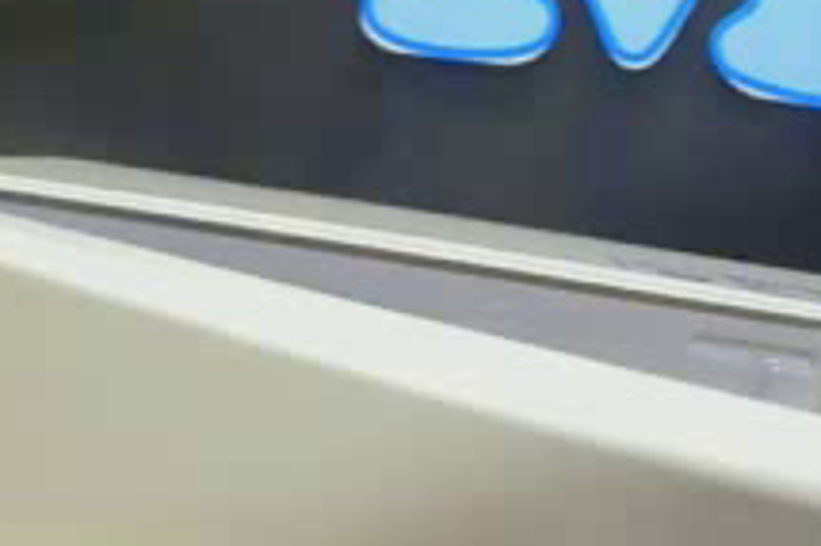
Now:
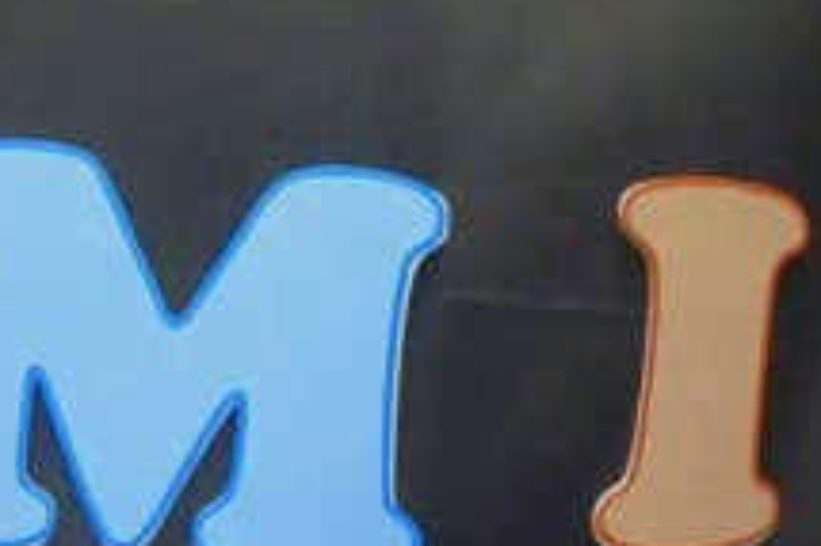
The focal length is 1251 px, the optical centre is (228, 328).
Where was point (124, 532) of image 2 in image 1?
[633, 41]
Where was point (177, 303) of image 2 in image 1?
out of view
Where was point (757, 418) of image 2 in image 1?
out of view
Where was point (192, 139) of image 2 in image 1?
out of view
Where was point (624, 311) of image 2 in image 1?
out of view
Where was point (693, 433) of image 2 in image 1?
out of view
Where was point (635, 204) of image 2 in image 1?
out of view
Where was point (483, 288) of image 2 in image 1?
out of view
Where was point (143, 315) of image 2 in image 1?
out of view
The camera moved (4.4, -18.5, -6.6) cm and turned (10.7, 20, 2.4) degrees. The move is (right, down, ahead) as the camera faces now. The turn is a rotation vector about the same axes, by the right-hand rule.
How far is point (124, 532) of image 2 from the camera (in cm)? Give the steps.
Same point in image 1: (633, 41)
Lens distortion: too large to triangulate
Depth ≈ 72.0 cm
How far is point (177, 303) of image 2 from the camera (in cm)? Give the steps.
Same point in image 1: out of view, so can't triangulate
Depth ≈ 74.0 cm
